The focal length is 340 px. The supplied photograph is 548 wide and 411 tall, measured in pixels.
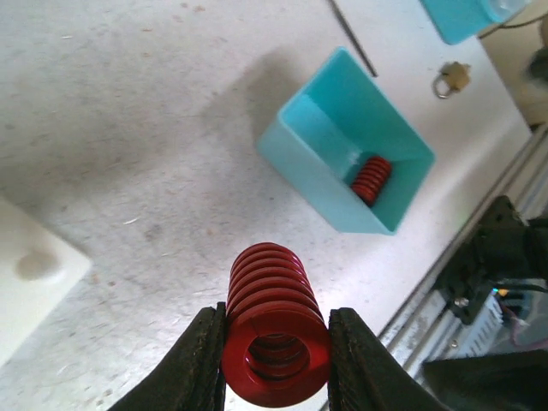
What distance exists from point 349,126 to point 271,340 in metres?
0.299

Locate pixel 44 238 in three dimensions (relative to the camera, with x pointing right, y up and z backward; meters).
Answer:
(-0.160, -0.019, -0.224)

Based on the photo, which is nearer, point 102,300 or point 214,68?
point 102,300

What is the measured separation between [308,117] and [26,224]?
0.262 metres

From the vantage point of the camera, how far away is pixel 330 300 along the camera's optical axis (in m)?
0.331

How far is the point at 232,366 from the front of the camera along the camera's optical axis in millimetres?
85

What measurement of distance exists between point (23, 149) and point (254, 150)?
0.182 m

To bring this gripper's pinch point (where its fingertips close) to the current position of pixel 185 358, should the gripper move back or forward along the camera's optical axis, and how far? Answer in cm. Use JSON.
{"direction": "back", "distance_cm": 3.2}

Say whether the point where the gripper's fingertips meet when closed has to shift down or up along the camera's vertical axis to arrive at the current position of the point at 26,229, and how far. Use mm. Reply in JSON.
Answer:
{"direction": "up", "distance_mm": 20}

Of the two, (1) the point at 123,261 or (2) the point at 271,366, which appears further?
(1) the point at 123,261

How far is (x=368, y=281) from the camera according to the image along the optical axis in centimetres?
35.6

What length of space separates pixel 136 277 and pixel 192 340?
211 mm

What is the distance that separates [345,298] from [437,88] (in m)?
0.322

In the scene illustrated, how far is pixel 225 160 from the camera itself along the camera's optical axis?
30.7 centimetres

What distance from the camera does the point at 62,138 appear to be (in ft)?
0.824

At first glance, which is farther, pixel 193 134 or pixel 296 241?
pixel 296 241

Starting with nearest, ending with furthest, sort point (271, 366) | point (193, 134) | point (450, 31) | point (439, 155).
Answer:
point (271, 366), point (193, 134), point (439, 155), point (450, 31)

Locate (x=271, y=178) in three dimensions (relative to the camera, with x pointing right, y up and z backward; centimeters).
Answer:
(-0.7, 3.0, -32.5)

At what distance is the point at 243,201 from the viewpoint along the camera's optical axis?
30.8 centimetres

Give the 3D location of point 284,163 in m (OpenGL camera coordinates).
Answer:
(0.005, 0.041, -0.300)

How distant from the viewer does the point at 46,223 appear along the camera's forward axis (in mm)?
238

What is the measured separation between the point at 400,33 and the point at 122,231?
42.4 centimetres

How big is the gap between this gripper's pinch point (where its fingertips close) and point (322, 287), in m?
0.242

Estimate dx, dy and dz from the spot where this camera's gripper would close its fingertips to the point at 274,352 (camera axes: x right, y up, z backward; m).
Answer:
(-0.002, -0.008, -0.001)

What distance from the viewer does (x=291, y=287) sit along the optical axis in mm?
103

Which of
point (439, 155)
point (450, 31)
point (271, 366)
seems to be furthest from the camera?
point (450, 31)

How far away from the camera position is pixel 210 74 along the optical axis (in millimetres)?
314
